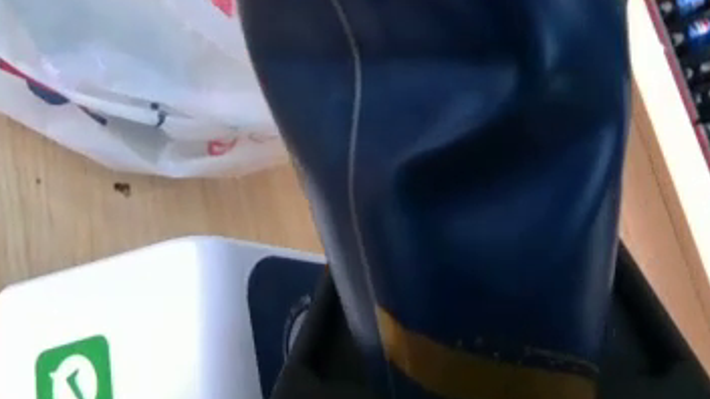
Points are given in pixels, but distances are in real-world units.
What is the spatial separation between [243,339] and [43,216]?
0.080m

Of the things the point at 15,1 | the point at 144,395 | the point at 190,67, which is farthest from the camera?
the point at 190,67

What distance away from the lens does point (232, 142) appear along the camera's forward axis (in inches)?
9.12

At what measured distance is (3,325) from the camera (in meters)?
0.158

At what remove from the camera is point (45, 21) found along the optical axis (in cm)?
17.7

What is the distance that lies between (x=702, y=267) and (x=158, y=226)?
296 mm

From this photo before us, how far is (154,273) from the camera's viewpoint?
0.150 meters

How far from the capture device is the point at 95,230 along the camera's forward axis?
20.5 centimetres

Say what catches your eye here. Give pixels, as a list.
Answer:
- blue pouch (440, 125)

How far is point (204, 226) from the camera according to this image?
24.8cm

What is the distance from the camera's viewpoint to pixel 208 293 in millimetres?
146

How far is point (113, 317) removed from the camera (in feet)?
0.489

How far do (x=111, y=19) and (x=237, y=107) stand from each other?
50mm

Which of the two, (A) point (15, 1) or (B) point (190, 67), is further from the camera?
(B) point (190, 67)

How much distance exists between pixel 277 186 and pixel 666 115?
23.3 cm

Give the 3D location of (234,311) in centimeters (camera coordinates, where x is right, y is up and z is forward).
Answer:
(-2.6, -2.5, 14.7)

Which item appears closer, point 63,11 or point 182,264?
point 182,264

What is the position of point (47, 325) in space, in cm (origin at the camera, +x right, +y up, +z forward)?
(-6.8, -2.8, 15.4)
